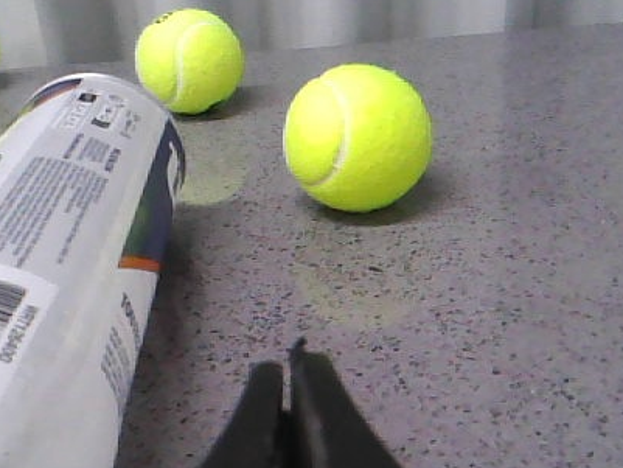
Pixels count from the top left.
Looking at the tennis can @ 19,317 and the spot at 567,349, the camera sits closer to the tennis can @ 19,317.
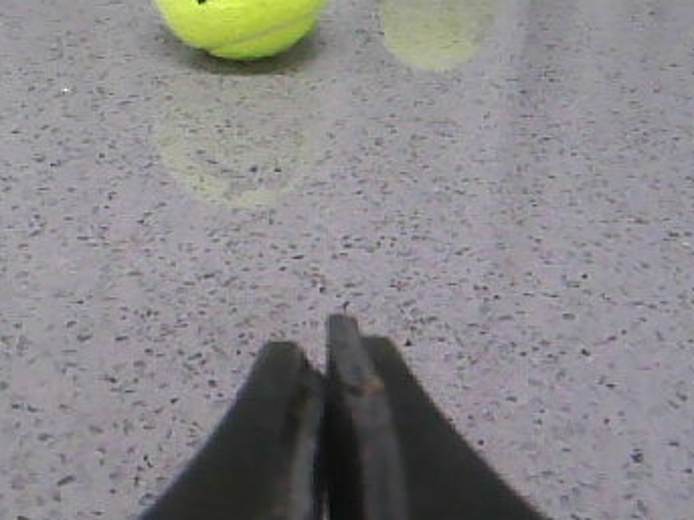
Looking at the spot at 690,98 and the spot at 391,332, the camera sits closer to the spot at 391,332.
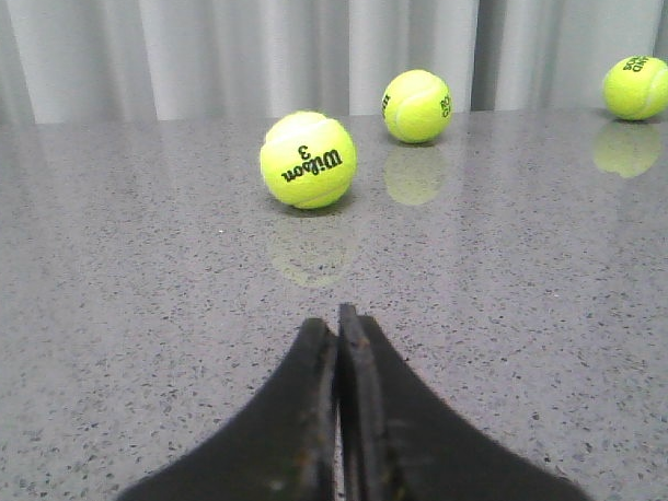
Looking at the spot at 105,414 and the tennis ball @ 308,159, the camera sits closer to the spot at 105,414.
